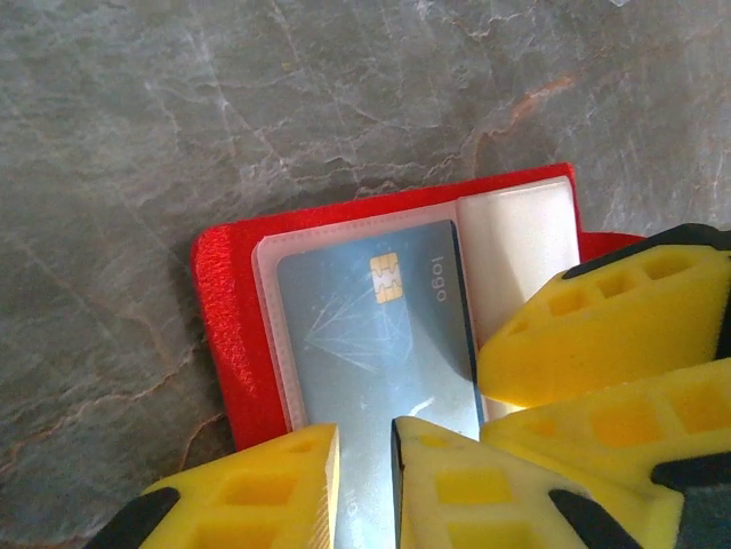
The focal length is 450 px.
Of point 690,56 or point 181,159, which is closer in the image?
point 181,159

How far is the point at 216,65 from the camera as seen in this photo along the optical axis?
93 millimetres

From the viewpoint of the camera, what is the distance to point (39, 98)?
0.07m

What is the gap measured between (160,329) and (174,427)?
0.02 meters

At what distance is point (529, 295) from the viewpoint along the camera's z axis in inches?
5.35

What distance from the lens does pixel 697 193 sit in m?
0.28

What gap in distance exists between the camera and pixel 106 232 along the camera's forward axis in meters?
0.08

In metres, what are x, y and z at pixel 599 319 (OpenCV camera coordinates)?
(0.059, 0.011, 0.110)

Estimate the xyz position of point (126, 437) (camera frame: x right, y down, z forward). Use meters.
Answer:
(-0.042, 0.029, 0.081)

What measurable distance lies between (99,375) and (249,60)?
0.07 m

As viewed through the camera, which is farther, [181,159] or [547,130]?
[547,130]

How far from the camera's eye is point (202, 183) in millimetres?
90

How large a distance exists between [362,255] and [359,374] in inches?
1.05

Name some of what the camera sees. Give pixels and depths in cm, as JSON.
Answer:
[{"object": "blue card", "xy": [366, 332], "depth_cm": 10.2}, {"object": "open red wallet", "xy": [223, 332], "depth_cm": 8.4}]

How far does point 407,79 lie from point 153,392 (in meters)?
0.10

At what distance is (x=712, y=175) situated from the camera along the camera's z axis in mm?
306

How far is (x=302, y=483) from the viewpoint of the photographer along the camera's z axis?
0.218 ft

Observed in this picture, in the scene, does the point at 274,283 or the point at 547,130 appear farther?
the point at 547,130
